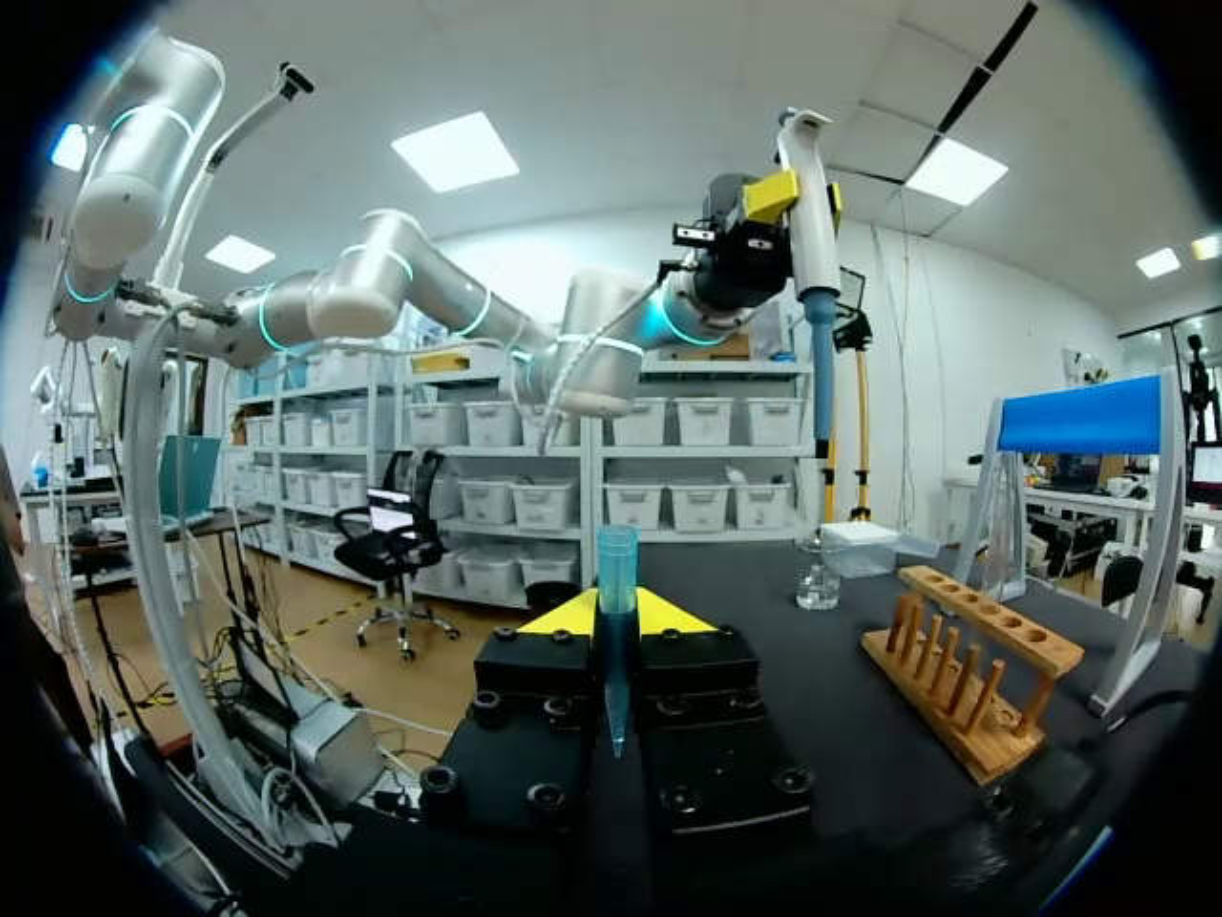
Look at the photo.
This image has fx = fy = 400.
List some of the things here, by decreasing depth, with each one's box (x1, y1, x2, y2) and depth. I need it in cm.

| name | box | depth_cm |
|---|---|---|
| white storage bin | [283, 468, 311, 504] | 228.6 |
| white storage bin | [309, 416, 332, 447] | 226.2 |
| white storage bin | [306, 470, 336, 508] | 222.6 |
| white storage bin | [330, 407, 367, 447] | 220.8 |
| white storage bin | [332, 472, 369, 508] | 217.8 |
| white storage bin | [464, 401, 521, 447] | 206.7 |
| white storage bin | [405, 403, 466, 447] | 205.7 |
| white storage bin | [519, 543, 579, 586] | 205.6 |
| white storage bin | [458, 478, 514, 523] | 202.4 |
| white storage bin | [458, 546, 521, 602] | 200.5 |
| white storage bin | [613, 397, 668, 445] | 196.6 |
| white storage bin | [603, 481, 663, 529] | 196.2 |
| white storage bin | [512, 480, 577, 531] | 195.6 |
| white storage bin | [674, 397, 733, 445] | 193.2 |
| white storage bin | [735, 483, 790, 529] | 189.3 |
| white storage bin | [668, 483, 729, 533] | 188.7 |
| white storage bin | [745, 397, 802, 445] | 188.5 |
| black office chair | [332, 451, 460, 661] | 146.5 |
| white storage bin | [819, 522, 897, 579] | 53.6 |

